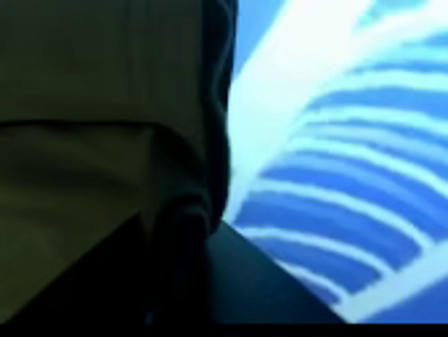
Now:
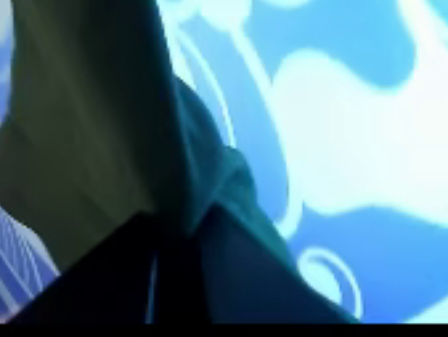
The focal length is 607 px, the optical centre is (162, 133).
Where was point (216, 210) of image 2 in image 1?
on the gripper
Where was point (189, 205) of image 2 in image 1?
moved
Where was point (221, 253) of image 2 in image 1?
on the gripper
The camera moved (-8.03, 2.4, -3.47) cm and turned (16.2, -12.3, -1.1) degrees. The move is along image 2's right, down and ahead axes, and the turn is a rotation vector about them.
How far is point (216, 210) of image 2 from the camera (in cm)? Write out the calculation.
Same point in image 1: it moves with the camera, so can't triangulate
Depth ≈ 15.3 cm
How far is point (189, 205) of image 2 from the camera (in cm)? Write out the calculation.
Same point in image 1: it moved, so can't triangulate
Depth ≈ 14.1 cm
